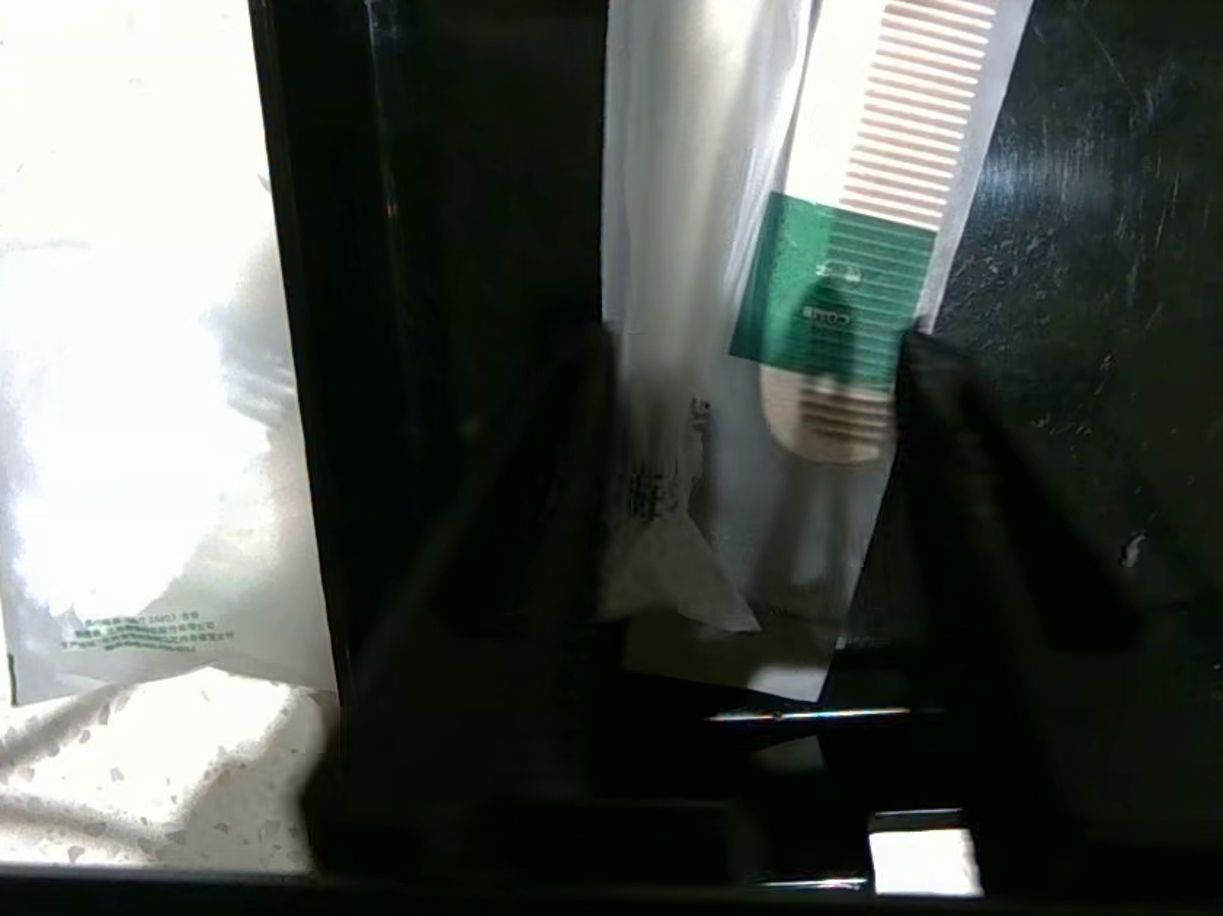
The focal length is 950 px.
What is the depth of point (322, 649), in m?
0.177
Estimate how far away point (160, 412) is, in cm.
16.4
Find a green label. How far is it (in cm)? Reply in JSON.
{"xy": [842, 259], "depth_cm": 15.8}
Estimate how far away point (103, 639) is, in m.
0.167
